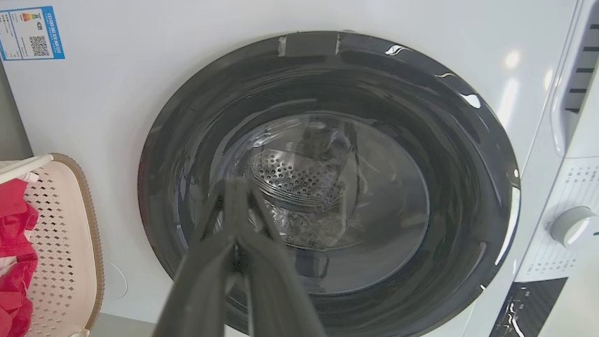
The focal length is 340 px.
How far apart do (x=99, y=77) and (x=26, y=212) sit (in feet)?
0.78

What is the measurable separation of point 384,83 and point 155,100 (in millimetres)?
296

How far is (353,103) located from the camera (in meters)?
0.44

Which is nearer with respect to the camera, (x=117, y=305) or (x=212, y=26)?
(x=212, y=26)

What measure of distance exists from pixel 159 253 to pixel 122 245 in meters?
0.09

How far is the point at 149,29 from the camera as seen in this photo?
16.06 inches

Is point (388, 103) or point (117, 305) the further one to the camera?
point (117, 305)

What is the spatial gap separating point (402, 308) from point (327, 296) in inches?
4.32

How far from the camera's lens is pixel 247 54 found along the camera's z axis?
0.41m

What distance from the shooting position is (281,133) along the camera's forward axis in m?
0.48

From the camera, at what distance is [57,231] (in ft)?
1.57

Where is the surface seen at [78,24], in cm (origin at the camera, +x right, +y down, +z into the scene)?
(-28.5, -18.9, 39.9)

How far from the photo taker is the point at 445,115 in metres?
0.43

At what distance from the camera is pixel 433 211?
0.50 metres

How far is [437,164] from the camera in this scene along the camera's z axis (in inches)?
18.24

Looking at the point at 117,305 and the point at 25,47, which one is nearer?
the point at 25,47

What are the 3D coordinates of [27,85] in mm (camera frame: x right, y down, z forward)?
(-393, -121, 436)

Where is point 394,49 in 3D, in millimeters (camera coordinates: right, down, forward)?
(103, -131, 396)

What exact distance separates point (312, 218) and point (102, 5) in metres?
0.42

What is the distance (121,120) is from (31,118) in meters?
0.15

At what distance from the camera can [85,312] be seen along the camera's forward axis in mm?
488
